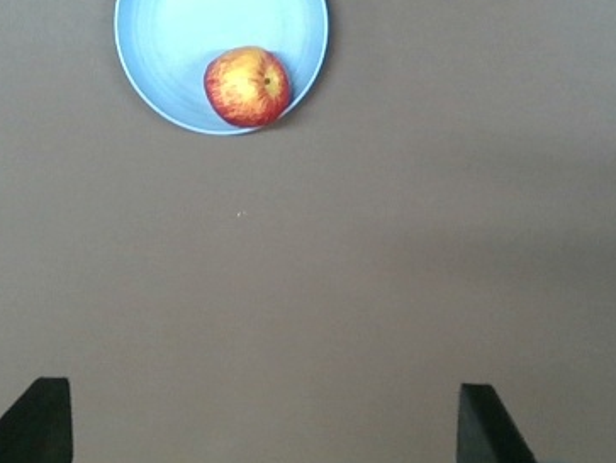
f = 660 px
How far away from the viewer does the surface at <487, 368> sit?
Answer:
approx. 0.693 metres
closer one? the surface at <384, 348> / the surface at <258, 116>
Answer:
the surface at <258, 116>
Could you figure out which of the surface at <61, 280> and the surface at <598, 19> is farther away?
Answer:
the surface at <61, 280>
How far does the camera sit from the surface at <187, 85>?
Answer:
approx. 0.624 metres
How far does the camera sit from the surface at <9, 258>?
Answer:
approx. 0.688 metres
How far is the surface at <487, 368> located from the surface at <598, 19>?
Answer:
approx. 0.362 metres
